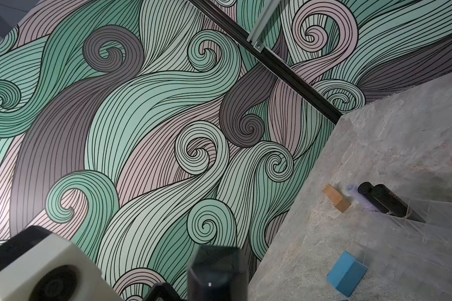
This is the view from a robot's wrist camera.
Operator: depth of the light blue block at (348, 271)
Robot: Close to 322 mm.
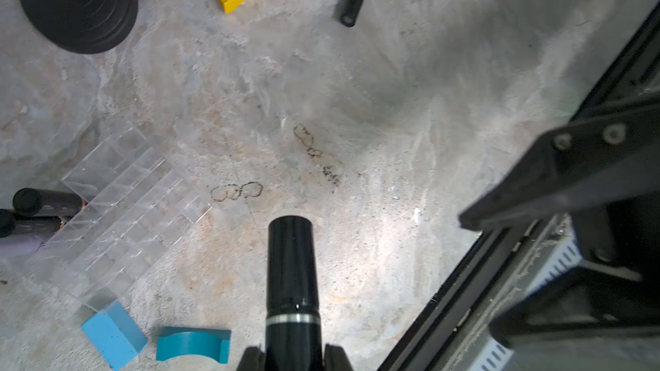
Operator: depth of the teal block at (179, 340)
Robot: Close to 297 mm.
